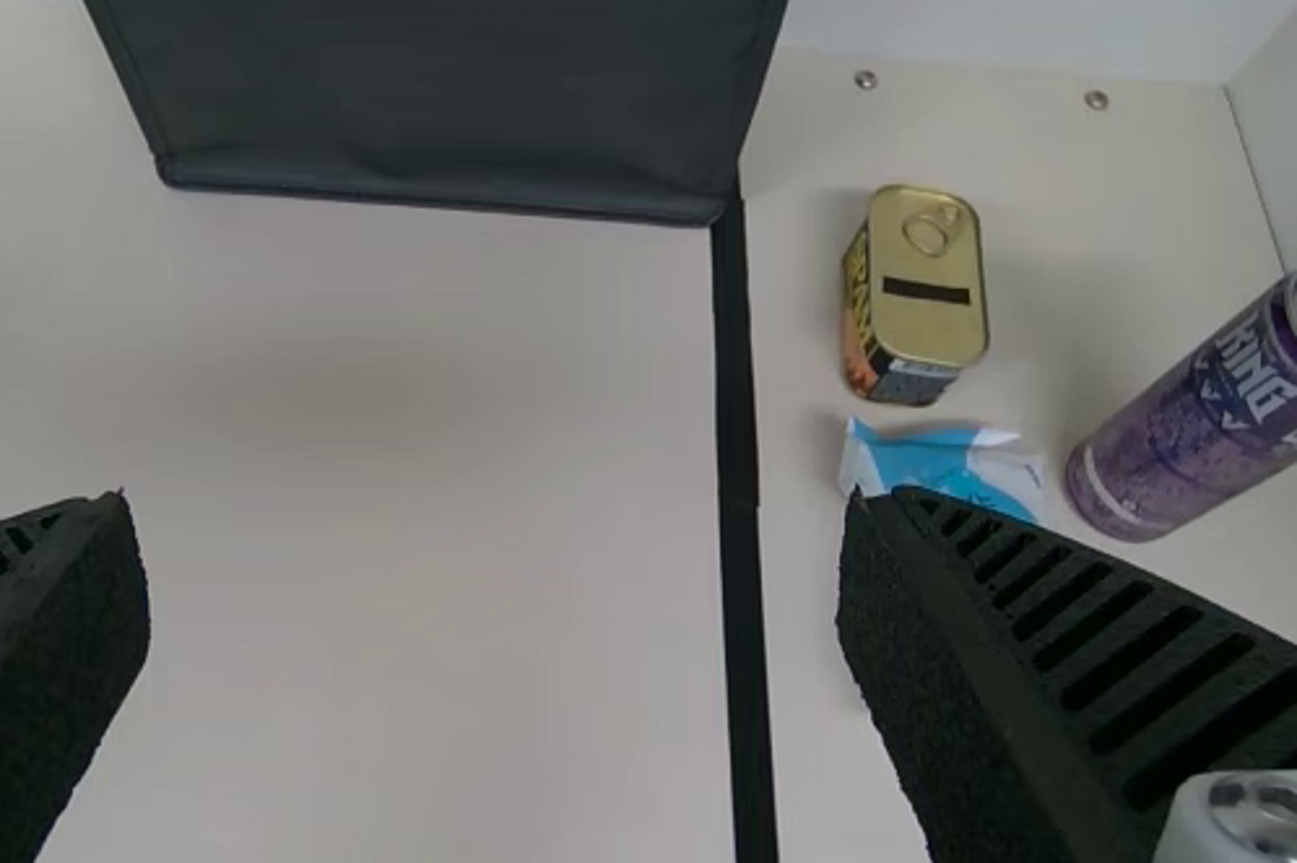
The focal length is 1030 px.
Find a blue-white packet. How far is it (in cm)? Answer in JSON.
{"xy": [975, 466], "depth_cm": 43.6}
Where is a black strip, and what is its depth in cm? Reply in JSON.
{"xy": [734, 362], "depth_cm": 50.5}
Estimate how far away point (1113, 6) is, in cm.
56.7
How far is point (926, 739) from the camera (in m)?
0.09
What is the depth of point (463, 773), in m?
0.41
